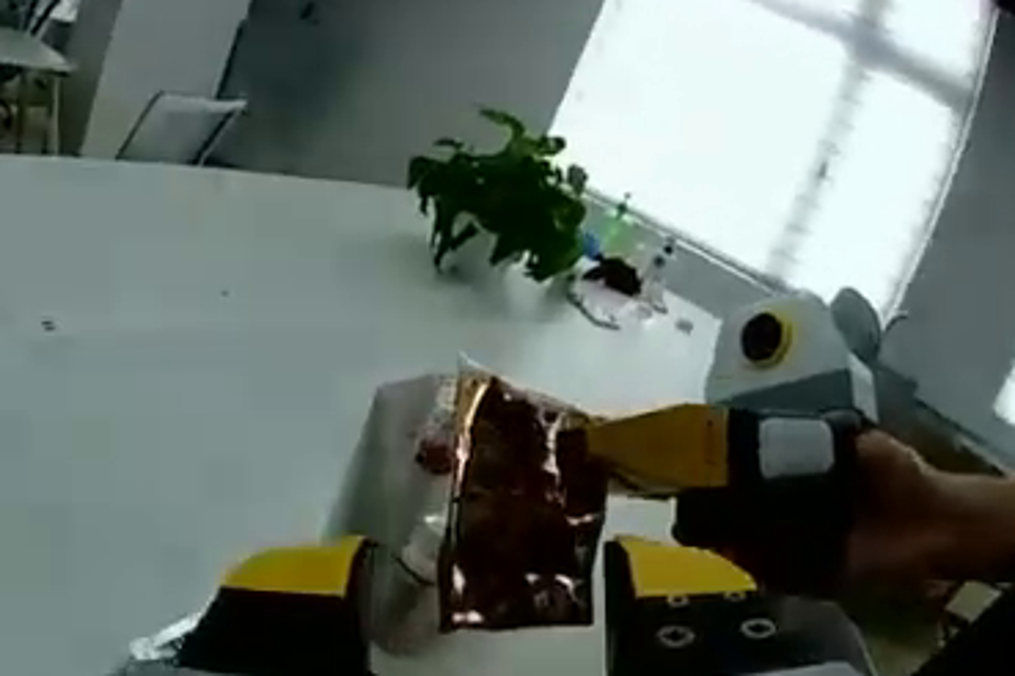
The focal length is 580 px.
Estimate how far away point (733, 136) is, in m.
2.34
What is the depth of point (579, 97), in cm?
264.8
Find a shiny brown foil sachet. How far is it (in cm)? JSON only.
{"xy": [532, 490], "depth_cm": 14.0}
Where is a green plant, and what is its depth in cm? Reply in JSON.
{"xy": [513, 193], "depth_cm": 107.2}
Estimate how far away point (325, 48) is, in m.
3.18
